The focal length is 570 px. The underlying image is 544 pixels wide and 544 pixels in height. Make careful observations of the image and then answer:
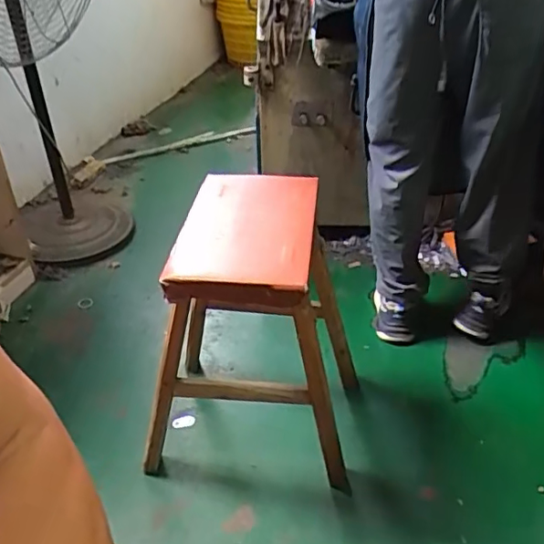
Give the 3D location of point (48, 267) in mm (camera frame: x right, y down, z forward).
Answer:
(-706, -13, 1799)

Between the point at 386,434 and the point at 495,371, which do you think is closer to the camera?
the point at 386,434

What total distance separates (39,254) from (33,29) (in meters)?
0.676

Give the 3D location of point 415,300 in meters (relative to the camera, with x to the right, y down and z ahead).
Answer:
(0.365, 0.073, 1.444)

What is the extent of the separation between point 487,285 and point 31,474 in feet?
4.285

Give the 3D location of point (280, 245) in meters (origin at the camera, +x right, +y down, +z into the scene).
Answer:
(0.014, -0.042, 0.914)

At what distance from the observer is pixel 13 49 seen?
1.595 m

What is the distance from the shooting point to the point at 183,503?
111.7 cm

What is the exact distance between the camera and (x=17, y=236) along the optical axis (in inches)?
68.01

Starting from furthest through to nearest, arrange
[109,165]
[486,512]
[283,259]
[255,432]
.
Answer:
[109,165], [255,432], [486,512], [283,259]

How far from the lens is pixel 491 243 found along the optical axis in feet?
4.433

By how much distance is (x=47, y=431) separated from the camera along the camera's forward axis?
0.352 meters

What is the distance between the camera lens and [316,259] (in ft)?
3.996

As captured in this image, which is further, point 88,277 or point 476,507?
point 88,277

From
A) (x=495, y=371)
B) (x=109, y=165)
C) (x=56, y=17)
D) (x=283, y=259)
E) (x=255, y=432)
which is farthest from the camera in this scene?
(x=109, y=165)

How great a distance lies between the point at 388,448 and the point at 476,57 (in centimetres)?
81.9

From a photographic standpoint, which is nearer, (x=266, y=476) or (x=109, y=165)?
(x=266, y=476)

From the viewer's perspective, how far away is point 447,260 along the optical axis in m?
1.789

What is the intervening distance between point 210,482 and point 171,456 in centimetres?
11.4

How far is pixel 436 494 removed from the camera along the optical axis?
1.132 meters

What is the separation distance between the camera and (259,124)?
73.31 inches

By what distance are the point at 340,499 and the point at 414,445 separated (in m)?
0.211

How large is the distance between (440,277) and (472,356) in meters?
0.408
